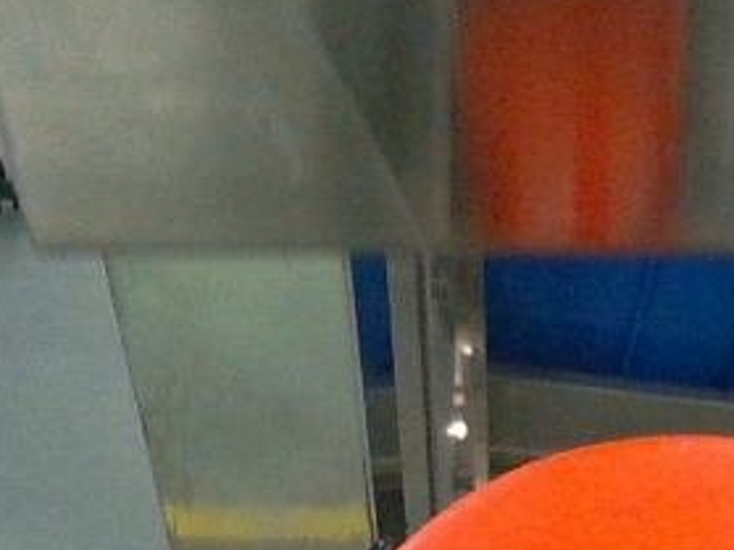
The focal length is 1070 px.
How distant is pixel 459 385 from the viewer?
768 millimetres

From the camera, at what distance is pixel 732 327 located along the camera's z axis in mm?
879

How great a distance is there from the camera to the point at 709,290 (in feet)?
2.825

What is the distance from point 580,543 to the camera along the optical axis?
0.072 m

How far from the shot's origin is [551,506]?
76mm

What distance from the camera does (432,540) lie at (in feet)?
0.256

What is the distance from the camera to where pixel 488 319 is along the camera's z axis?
2.944 feet

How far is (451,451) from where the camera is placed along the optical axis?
2.579ft

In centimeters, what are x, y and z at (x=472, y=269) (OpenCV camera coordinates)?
(7.4, -0.4, 74.4)

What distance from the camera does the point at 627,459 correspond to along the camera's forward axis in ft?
0.256

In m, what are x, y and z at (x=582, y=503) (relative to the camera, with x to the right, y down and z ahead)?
(0.016, 0.017, 0.075)
